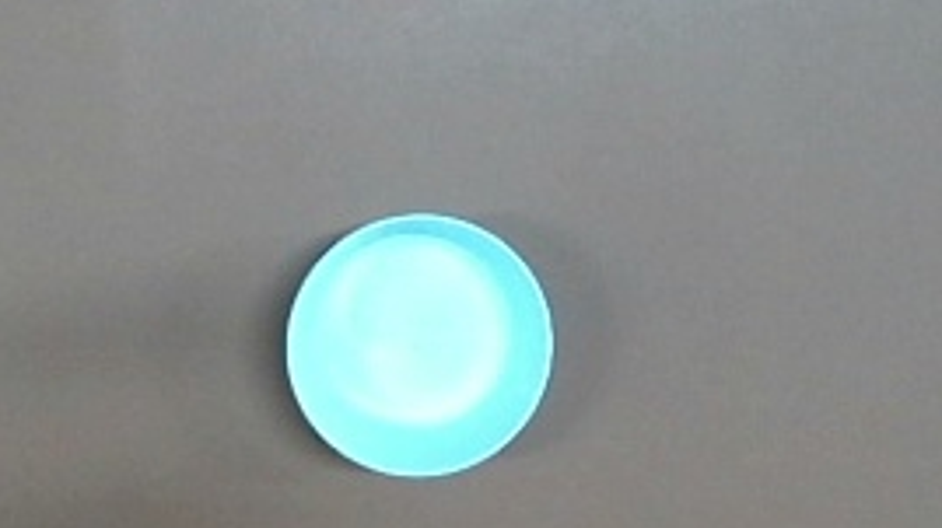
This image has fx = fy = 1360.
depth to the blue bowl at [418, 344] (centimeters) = 64.7
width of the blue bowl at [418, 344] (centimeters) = 12.4
